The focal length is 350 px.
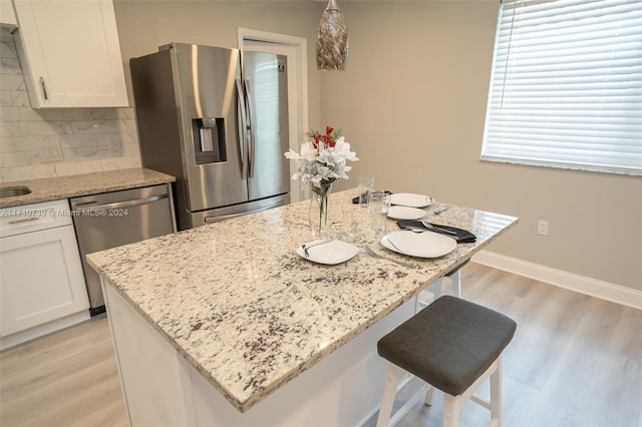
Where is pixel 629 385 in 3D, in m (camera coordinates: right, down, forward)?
(1.65, 0.92, 1.87)

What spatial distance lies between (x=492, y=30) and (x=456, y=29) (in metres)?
0.30

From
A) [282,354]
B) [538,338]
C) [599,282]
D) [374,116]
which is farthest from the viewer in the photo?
[374,116]

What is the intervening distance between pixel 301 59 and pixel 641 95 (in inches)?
120

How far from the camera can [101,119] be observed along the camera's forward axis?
2.73 meters

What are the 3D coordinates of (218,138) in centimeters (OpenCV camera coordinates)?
(-79, -57, 268)

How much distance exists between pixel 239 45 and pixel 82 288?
2.49 m

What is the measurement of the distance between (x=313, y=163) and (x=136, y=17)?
2.39 m

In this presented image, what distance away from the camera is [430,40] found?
10.6 feet

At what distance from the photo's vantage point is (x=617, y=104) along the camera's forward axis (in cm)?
247

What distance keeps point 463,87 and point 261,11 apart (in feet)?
6.82

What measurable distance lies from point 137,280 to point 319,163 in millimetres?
731

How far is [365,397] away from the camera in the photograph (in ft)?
5.14

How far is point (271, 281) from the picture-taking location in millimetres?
1120

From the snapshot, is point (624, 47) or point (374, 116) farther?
point (374, 116)

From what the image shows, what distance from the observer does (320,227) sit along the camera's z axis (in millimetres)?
1514

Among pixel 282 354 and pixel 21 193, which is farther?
pixel 21 193

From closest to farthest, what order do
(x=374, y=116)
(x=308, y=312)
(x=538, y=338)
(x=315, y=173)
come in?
1. (x=308, y=312)
2. (x=315, y=173)
3. (x=538, y=338)
4. (x=374, y=116)

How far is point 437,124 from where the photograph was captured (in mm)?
3328

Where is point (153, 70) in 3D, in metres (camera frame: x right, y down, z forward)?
(-1.19, -1.02, 2.49)

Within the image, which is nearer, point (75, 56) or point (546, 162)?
point (75, 56)

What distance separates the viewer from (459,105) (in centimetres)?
315

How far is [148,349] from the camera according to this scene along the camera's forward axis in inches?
42.7
